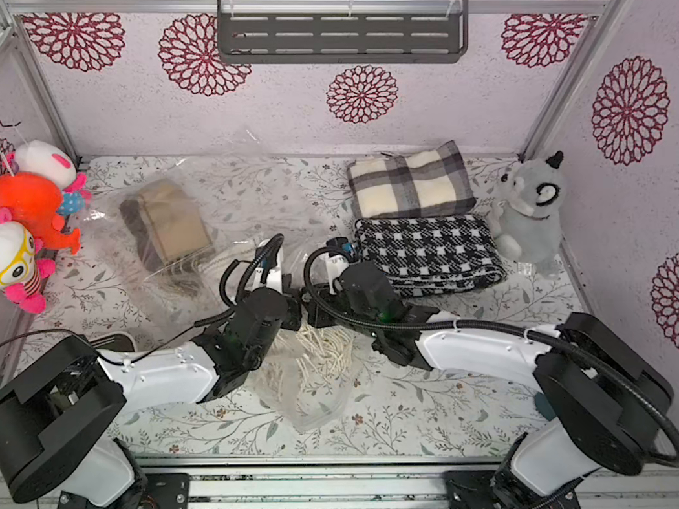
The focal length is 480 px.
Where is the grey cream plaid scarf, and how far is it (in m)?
(435, 180), 1.093 m
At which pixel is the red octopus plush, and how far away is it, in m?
(35, 205), 0.910 m
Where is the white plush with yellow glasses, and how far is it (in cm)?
(4, 257), 81.4 cm
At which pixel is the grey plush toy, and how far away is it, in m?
(524, 218), 0.962 m
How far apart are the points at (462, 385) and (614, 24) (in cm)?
77.4
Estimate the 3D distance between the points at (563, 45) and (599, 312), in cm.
57.7
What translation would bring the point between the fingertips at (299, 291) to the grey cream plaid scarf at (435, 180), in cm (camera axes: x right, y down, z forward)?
31.8, -21.4, 21.2
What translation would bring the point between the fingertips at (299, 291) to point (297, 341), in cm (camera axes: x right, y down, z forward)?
-0.4, 7.7, -5.0
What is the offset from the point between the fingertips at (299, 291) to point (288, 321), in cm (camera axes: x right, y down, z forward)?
-2.1, 3.0, -9.9
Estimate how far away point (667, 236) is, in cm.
84.8
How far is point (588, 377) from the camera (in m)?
0.46
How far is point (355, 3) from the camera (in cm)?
93.4
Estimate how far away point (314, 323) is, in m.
0.77
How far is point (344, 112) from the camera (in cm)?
118.7
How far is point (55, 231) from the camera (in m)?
0.99
